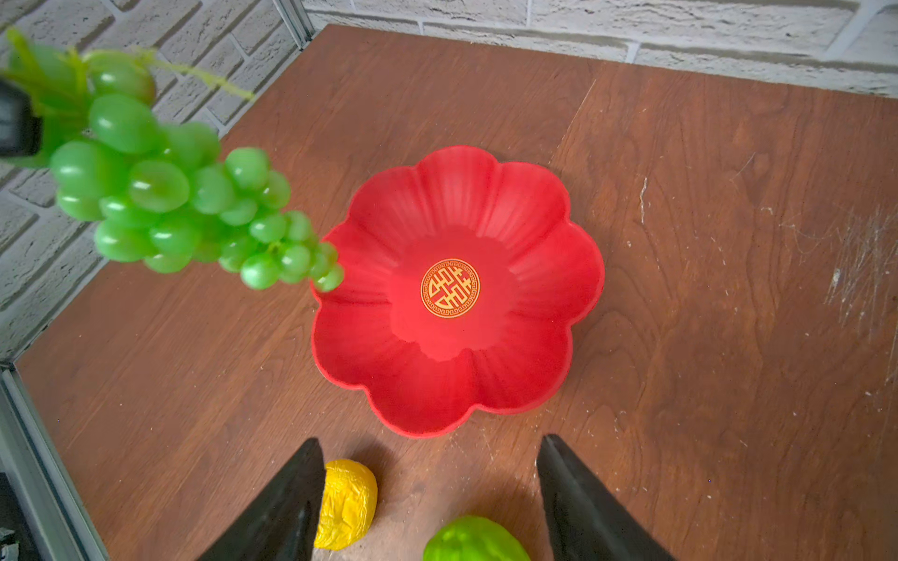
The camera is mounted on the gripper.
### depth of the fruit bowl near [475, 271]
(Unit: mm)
322 mm

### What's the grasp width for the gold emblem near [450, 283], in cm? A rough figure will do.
6 cm

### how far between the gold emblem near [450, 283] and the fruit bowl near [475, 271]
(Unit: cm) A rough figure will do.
3 cm

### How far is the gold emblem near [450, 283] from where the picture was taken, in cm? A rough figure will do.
32 cm

